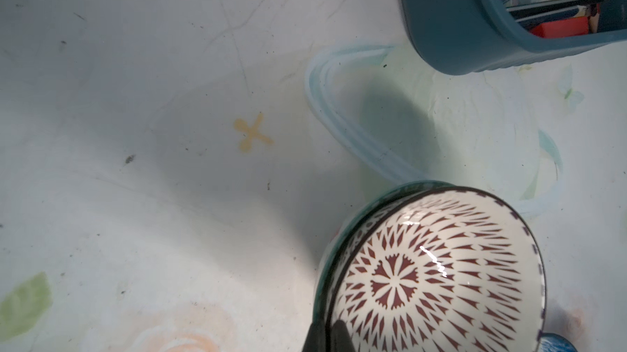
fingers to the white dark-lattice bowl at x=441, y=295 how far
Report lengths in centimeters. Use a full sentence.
The distance from the fingertips to the white dark-lattice bowl at x=441, y=295 is 9.0cm.
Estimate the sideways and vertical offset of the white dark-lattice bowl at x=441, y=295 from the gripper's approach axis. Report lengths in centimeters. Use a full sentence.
To line the gripper up with the white dark-lattice bowl at x=441, y=295 in its own frame, it should move 7.2cm right and 3.5cm down.
